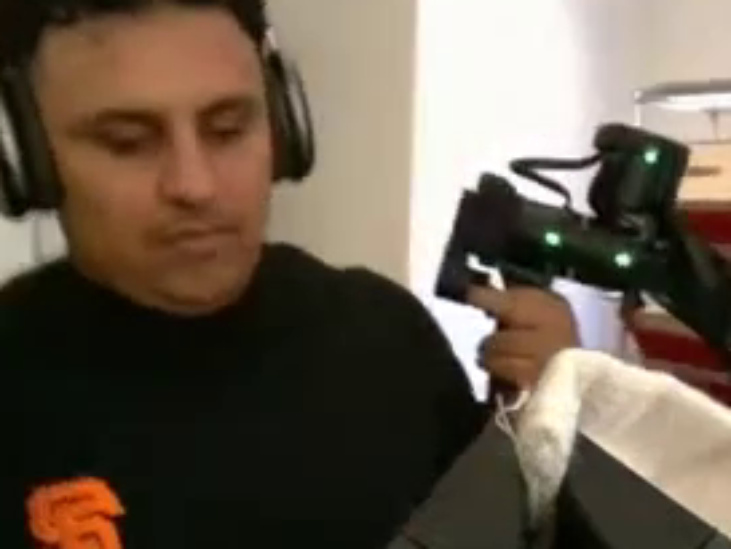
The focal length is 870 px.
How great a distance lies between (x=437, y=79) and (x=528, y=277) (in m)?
2.824

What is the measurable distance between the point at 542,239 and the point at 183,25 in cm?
30.7

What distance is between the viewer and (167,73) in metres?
0.608

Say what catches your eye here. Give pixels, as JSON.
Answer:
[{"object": "person", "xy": [132, 370]}]

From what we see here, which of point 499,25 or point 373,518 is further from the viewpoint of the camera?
point 499,25

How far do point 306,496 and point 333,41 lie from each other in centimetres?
321.8

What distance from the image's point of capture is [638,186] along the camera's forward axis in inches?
26.86

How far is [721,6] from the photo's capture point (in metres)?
3.779

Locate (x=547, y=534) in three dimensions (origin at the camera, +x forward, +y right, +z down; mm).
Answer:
(88, 19, 27)

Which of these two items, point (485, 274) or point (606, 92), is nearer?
point (485, 274)

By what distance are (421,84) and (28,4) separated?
9.326ft

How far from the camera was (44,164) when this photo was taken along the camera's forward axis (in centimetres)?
63.7

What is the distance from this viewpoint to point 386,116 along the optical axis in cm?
350.4

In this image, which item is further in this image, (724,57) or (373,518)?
(724,57)

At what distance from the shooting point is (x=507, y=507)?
0.078 m

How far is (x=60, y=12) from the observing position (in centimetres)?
61.4

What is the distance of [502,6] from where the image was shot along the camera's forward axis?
3538mm

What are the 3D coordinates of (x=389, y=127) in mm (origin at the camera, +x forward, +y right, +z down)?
(3499, 104, -582)
